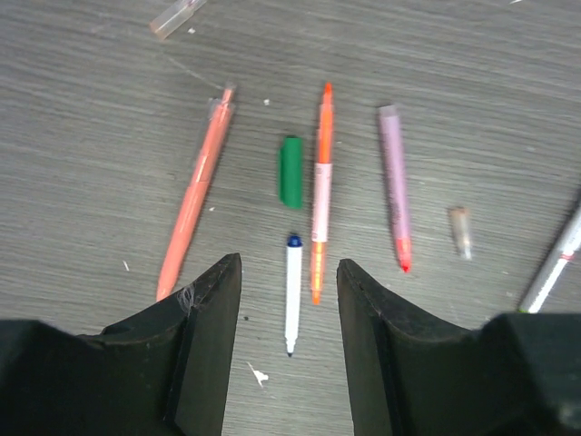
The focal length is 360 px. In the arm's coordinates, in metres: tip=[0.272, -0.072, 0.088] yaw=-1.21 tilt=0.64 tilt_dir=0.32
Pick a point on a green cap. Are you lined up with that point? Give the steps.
Green cap: at (290, 172)
Spot straight below the gripper: (282, 217)
Error right in the picture ≈ 0.005 m
Error up in the picture ≈ 0.029 m
Picture right, in the arm's axes = (cos(yaw), sin(yaw)) = (cos(-1.21), sin(-1.21)) = (0.353, -0.936)
Picture up, in the arm's axes = (-sin(yaw), cos(yaw)) = (0.936, 0.353)
Move = error right * picture right + error up * picture up = 0.005 * (0.353, -0.936) + 0.029 * (0.936, 0.353) = (0.029, 0.006) m
Goal = tip + move = (0.272, -0.072) + (0.029, 0.006) = (0.301, -0.066) m
Length of the move = sqrt(0.029^2 + 0.006^2) = 0.030 m
Lined up (within 0.02 m)? 0.030 >= 0.02, so no
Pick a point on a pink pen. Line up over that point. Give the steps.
Pink pen: at (395, 186)
Spot straight below the gripper: (282, 217)
Error right in the picture ≈ 0.067 m
Error up in the picture ≈ 0.022 m
Picture right, in the arm's axes = (cos(yaw), sin(yaw)) = (cos(-1.21), sin(-1.21)) = (0.353, -0.936)
Picture up, in the arm's axes = (-sin(yaw), cos(yaw)) = (0.936, 0.353)
Move = error right * picture right + error up * picture up = 0.067 * (0.353, -0.936) + 0.022 * (0.936, 0.353) = (0.044, -0.055) m
Goal = tip + move = (0.272, -0.072) + (0.044, -0.055) = (0.316, -0.127) m
Length of the move = sqrt(0.044^2 + (-0.055)^2) = 0.070 m
Already lined up (within 0.02 m)? 0.070 >= 0.02, so no
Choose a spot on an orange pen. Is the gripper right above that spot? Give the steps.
Orange pen: at (320, 191)
Spot straight below the gripper: (282, 217)
Error right in the picture ≈ 0.023 m
Error up in the picture ≈ 0.018 m
Picture right, in the arm's axes = (cos(yaw), sin(yaw)) = (cos(-1.21), sin(-1.21)) = (0.353, -0.936)
Picture up, in the arm's axes = (-sin(yaw), cos(yaw)) = (0.936, 0.353)
Move = error right * picture right + error up * picture up = 0.023 * (0.353, -0.936) + 0.018 * (0.936, 0.353) = (0.025, -0.015) m
Goal = tip + move = (0.272, -0.072) + (0.025, -0.015) = (0.297, -0.087) m
Length of the move = sqrt(0.025^2 + (-0.015)^2) = 0.029 m
Lined up (within 0.02 m)? 0.029 >= 0.02, so no
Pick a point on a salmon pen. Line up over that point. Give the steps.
Salmon pen: at (192, 213)
Spot straight below the gripper: (282, 217)
Error right in the picture ≈ -0.053 m
Error up in the picture ≈ 0.003 m
Picture right, in the arm's axes = (cos(yaw), sin(yaw)) = (cos(-1.21), sin(-1.21)) = (0.353, -0.936)
Picture up, in the arm's axes = (-sin(yaw), cos(yaw)) = (0.936, 0.353)
Move = error right * picture right + error up * picture up = -0.053 * (0.353, -0.936) + 0.003 * (0.936, 0.353) = (-0.016, 0.051) m
Goal = tip + move = (0.272, -0.072) + (-0.016, 0.051) = (0.256, -0.021) m
Length of the move = sqrt((-0.016)^2 + 0.051^2) = 0.053 m
Already lined up (within 0.02 m)? 0.053 >= 0.02, so no
